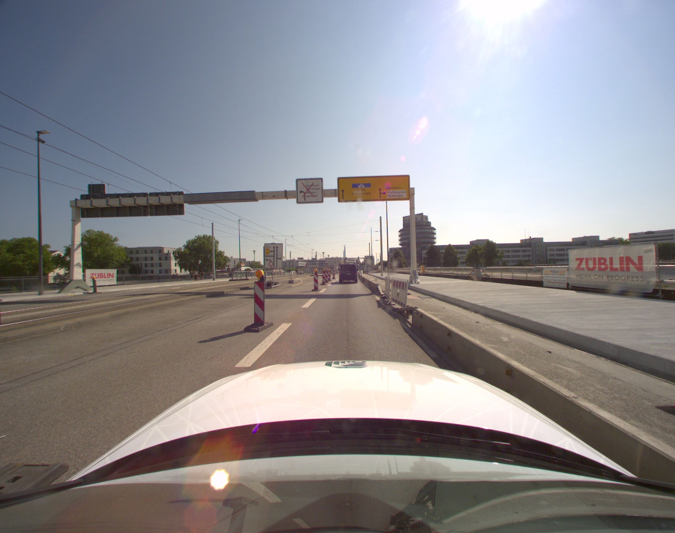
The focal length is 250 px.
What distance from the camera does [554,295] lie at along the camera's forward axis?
9.90 m

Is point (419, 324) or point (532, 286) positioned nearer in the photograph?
point (419, 324)

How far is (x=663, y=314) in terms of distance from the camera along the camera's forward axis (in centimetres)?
598

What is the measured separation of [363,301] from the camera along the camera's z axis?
11304mm

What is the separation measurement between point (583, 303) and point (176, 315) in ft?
41.8

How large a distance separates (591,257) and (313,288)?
50.0ft

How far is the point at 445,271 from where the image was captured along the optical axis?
27803 millimetres

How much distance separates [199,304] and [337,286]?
38.4 feet

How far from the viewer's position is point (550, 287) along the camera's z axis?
13.4 metres

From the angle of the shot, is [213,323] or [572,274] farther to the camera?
[572,274]

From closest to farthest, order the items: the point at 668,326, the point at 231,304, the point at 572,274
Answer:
the point at 668,326 → the point at 231,304 → the point at 572,274

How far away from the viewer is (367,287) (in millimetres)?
18574

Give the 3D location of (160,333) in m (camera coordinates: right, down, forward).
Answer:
(-4.24, 1.59, 5.90)

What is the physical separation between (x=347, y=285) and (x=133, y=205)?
1948 centimetres

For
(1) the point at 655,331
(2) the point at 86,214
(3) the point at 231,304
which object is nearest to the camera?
(1) the point at 655,331

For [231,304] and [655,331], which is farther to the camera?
[231,304]

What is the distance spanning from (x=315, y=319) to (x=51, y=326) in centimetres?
631

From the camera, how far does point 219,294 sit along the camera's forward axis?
1410 cm

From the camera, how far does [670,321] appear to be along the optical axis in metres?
5.42

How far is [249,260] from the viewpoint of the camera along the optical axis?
64.6ft

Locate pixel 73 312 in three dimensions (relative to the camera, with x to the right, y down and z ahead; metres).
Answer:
(-8.69, 1.53, 8.17)

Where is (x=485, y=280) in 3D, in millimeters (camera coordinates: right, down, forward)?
(11136, 1167, 19700)

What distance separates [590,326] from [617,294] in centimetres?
632
